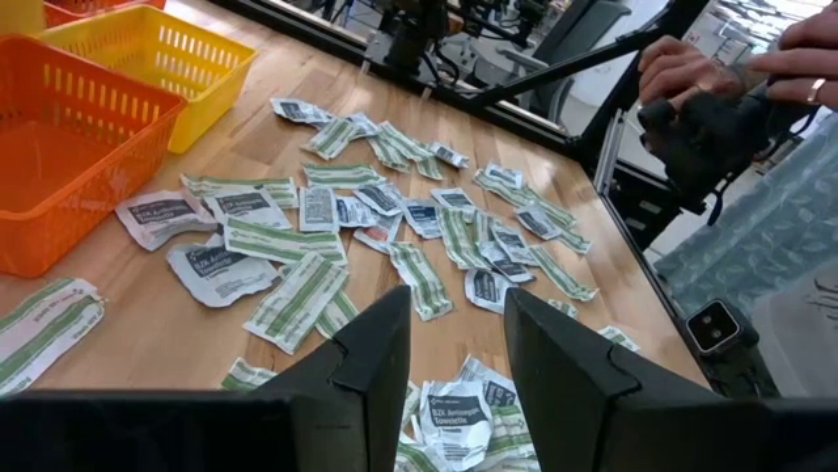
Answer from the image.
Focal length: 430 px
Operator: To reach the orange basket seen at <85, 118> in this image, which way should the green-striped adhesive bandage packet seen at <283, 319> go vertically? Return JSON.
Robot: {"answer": "up"}
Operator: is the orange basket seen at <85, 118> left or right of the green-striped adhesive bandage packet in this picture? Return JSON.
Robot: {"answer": "left"}
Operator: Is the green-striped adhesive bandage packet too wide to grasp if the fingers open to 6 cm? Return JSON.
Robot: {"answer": false}
